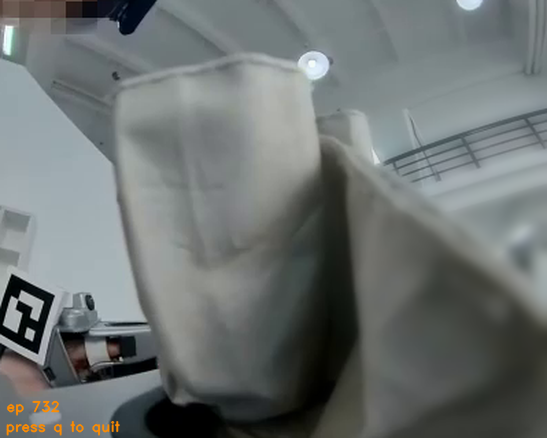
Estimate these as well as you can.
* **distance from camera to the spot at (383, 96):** 3.96 m.
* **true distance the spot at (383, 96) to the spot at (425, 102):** 0.90 m.
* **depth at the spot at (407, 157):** 3.40 m.
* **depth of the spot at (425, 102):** 3.57 m.
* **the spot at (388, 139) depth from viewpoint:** 4.50 m.
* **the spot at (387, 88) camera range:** 3.82 m.
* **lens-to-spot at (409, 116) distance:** 3.84 m.
